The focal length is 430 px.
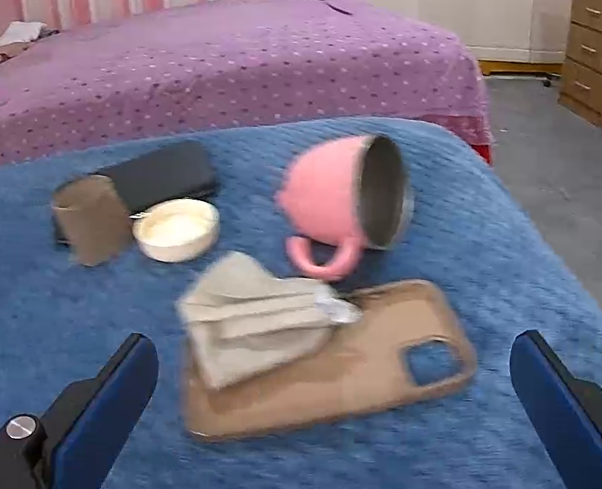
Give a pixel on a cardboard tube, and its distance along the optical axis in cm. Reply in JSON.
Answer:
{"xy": [90, 220], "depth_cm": 28.7}

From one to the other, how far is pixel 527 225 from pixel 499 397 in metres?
0.168

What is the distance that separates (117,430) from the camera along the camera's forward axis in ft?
0.280

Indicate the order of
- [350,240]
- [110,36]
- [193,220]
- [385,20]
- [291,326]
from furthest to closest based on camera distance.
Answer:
[110,36] > [385,20] > [193,220] > [350,240] > [291,326]

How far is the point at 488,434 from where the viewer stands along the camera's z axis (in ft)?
0.584

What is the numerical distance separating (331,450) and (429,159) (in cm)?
27.3

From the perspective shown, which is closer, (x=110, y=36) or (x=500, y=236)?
(x=500, y=236)

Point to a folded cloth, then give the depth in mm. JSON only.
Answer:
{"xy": [255, 325], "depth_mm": 219}

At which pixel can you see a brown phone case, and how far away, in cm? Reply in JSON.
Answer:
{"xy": [332, 381], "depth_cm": 21.4}

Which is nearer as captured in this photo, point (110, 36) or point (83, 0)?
point (110, 36)

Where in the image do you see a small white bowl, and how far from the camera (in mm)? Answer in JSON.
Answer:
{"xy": [178, 230], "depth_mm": 312}

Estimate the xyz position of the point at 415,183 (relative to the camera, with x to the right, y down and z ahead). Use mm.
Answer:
(94, -50, 345)

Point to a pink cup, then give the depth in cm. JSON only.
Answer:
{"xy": [346, 213], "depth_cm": 26.0}

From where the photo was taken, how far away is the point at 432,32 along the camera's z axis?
3.181 ft

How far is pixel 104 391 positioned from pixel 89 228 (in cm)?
24.0

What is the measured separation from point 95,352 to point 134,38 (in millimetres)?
1379

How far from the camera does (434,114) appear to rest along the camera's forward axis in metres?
0.985

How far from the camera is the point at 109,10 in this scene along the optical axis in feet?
7.793

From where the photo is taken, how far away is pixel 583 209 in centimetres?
115.9

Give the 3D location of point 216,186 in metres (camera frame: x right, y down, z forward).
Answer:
(-0.073, -0.049, 0.366)

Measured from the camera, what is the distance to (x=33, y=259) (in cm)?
31.3

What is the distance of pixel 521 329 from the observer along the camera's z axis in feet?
0.741
